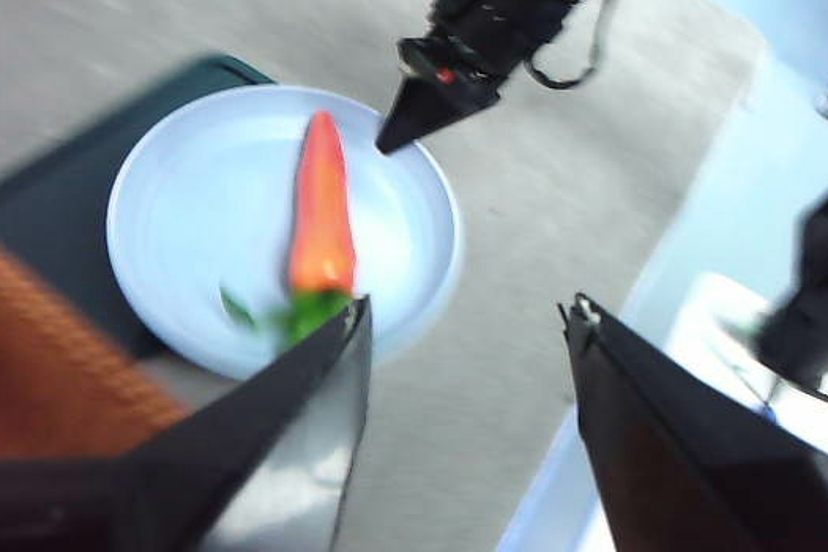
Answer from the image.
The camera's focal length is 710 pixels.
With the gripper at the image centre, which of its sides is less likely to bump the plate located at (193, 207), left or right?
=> right
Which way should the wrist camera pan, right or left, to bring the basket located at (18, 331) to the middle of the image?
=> left
